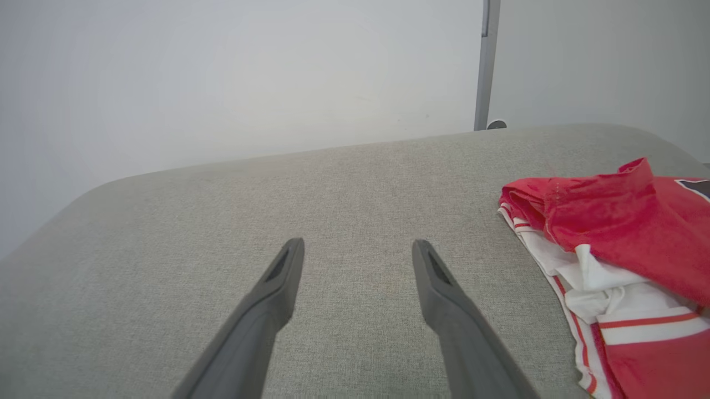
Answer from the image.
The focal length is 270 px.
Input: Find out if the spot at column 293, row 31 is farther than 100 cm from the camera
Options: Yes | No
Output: No
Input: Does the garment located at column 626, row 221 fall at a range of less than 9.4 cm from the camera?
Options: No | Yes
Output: No
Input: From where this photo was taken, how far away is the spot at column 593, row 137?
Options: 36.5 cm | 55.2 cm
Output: 36.5 cm
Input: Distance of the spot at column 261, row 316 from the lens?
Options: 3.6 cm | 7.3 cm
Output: 7.3 cm
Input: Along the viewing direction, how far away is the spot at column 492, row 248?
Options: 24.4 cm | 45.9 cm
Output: 24.4 cm
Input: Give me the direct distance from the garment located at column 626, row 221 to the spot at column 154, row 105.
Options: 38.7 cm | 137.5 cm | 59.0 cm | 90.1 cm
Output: 90.1 cm
